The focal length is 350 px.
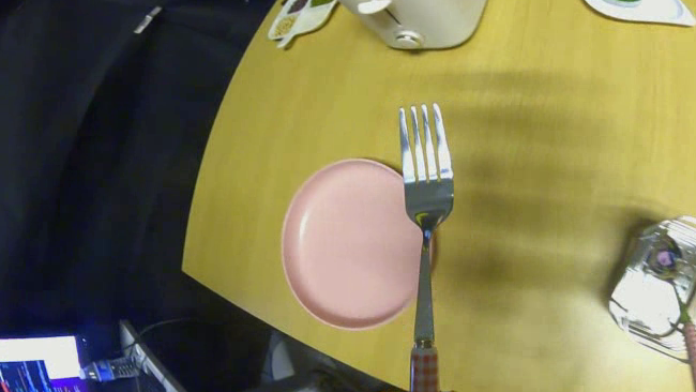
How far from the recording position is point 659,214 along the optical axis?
222 mm

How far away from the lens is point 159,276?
105.4cm

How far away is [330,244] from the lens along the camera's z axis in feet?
1.427

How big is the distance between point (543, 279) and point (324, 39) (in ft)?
1.770

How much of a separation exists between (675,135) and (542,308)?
0.796 feet

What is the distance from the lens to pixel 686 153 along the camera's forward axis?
212mm

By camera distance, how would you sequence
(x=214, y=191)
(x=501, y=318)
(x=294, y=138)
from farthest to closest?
(x=214, y=191) → (x=294, y=138) → (x=501, y=318)

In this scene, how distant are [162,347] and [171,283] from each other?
281 millimetres

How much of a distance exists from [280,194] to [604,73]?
455mm

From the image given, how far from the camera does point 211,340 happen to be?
3.791ft

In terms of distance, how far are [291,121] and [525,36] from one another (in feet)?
1.170

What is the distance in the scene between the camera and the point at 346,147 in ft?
1.516

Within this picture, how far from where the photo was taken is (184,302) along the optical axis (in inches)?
43.74

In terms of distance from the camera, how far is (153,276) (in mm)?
1044

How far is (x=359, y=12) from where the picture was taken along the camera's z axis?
1.128 ft

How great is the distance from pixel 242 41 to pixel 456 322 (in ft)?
3.611

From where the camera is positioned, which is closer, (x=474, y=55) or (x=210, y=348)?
(x=474, y=55)

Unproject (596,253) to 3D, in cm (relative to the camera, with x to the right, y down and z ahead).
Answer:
(22.0, 5.1, 25.2)

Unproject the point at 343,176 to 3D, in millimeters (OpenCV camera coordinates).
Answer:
(-7, -28, 435)

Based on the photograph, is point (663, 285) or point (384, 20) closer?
point (663, 285)

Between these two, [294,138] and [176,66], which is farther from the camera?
[176,66]

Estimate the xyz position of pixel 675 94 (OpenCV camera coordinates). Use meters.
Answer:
(0.310, -0.146, 0.227)

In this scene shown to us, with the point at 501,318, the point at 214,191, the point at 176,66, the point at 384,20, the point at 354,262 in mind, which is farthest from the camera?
the point at 176,66
